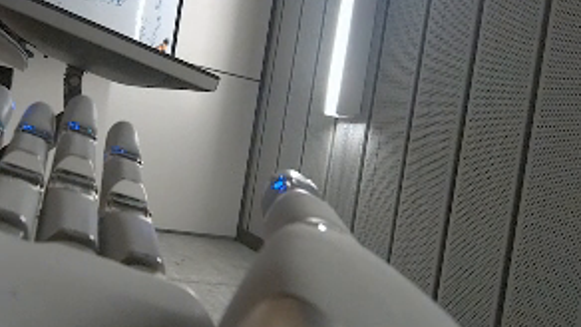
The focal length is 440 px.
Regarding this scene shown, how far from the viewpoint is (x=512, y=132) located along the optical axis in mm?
1534

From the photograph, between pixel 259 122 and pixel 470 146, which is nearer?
pixel 470 146

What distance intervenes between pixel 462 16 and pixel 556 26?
11.50 inches

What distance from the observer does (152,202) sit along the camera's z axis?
232.2 centimetres

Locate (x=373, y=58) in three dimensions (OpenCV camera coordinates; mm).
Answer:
(313, -406, 1989)

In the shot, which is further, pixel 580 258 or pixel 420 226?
pixel 420 226

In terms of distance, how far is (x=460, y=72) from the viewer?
5.530 ft

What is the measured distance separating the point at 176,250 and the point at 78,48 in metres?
1.605

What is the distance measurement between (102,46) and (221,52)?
1.942 metres

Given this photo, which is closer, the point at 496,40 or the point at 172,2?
the point at 496,40

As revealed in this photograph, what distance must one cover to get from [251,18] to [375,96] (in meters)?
0.952

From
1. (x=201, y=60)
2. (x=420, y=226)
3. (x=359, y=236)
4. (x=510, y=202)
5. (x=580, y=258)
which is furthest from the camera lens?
(x=201, y=60)

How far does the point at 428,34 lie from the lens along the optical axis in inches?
70.81

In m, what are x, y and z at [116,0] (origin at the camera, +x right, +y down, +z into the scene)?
(-0.788, -0.695, 1.868)

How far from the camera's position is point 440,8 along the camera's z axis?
1.767 m

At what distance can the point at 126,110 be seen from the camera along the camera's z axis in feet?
7.160

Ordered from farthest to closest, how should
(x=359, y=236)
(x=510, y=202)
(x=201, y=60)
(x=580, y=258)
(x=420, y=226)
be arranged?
(x=201, y=60) → (x=359, y=236) → (x=420, y=226) → (x=510, y=202) → (x=580, y=258)

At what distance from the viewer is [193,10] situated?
2.339m

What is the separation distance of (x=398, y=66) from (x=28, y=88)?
160.9 centimetres

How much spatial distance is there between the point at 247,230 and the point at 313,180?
582mm

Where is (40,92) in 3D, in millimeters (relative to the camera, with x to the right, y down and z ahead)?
(-1179, -311, 1866)

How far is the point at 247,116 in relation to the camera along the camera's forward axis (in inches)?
102.32

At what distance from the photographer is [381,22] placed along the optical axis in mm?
1979
